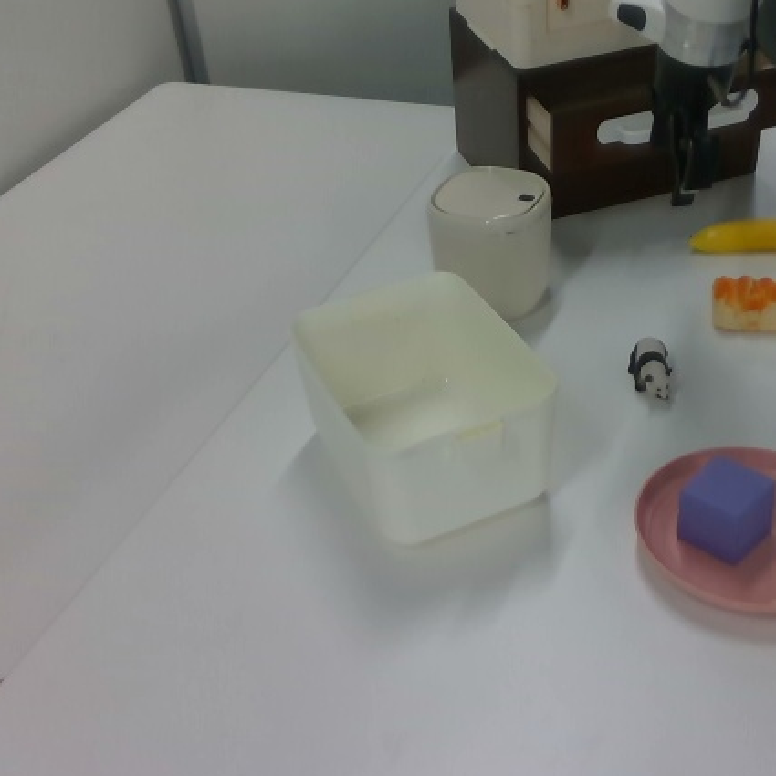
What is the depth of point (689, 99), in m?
1.050
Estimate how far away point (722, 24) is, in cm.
97.3
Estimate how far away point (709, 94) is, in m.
1.046
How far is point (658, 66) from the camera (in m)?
1.056
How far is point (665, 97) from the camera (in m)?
1.063
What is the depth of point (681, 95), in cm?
104.9
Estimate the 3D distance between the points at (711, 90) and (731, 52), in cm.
4.8
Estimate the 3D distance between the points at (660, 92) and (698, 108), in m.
0.040
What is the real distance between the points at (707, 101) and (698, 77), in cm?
3.3
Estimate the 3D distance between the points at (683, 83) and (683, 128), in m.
0.056
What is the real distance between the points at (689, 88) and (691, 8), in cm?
8.9
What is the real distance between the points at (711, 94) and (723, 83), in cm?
1.5
